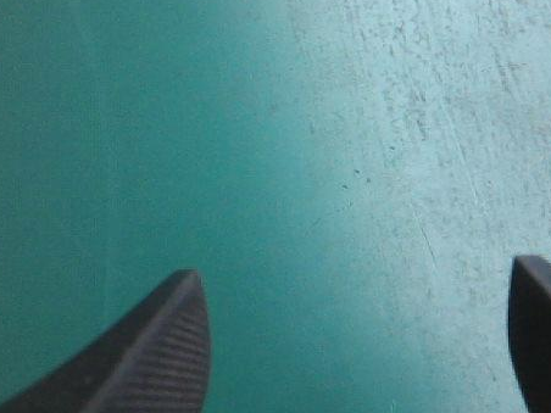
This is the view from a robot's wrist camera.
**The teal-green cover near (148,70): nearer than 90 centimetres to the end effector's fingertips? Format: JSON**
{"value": true}

